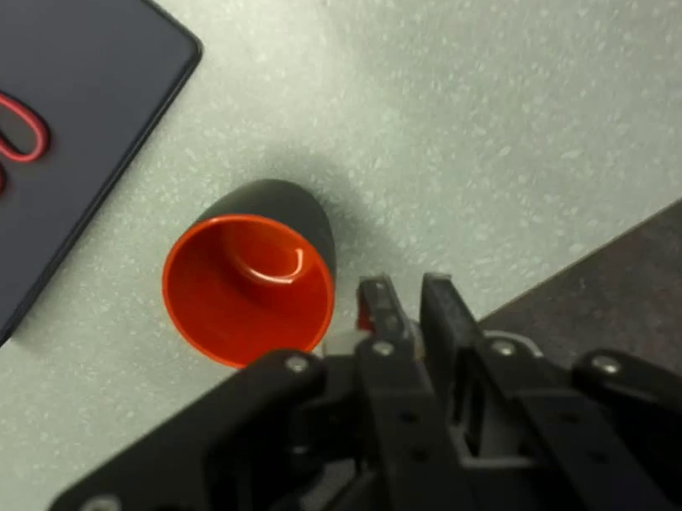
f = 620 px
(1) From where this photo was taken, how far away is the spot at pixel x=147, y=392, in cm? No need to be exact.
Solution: 44
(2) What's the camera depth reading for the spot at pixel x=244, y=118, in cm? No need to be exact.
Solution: 35
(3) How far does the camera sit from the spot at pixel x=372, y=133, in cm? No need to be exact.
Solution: 35
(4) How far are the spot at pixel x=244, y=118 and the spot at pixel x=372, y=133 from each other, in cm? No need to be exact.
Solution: 7
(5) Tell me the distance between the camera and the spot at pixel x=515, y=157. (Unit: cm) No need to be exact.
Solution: 35
